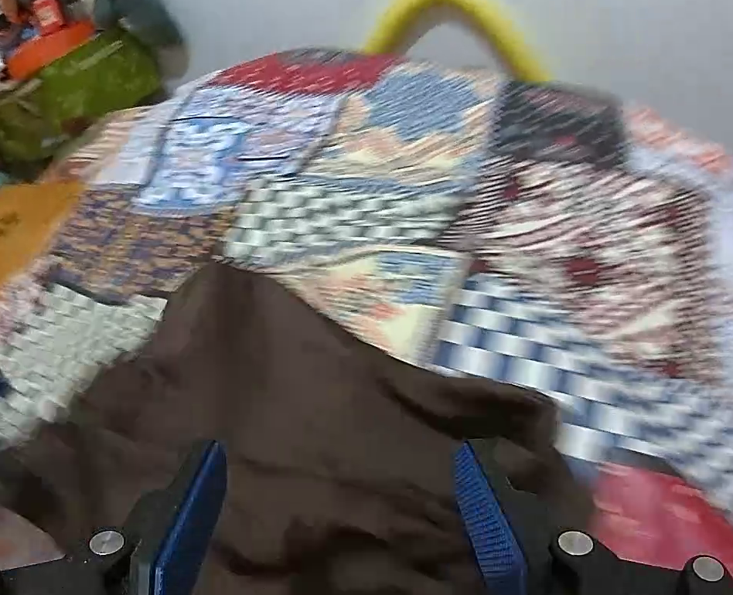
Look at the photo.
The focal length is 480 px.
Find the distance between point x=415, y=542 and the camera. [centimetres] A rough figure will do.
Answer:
Maybe 17 cm.
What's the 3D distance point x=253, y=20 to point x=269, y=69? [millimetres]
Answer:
Straight line: 871 mm.
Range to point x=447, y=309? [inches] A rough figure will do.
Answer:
That's 10 in.
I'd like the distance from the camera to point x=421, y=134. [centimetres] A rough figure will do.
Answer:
That's 48 cm.
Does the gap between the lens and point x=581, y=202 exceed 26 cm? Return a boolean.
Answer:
True
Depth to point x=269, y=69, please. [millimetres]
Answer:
Approximately 593 mm.
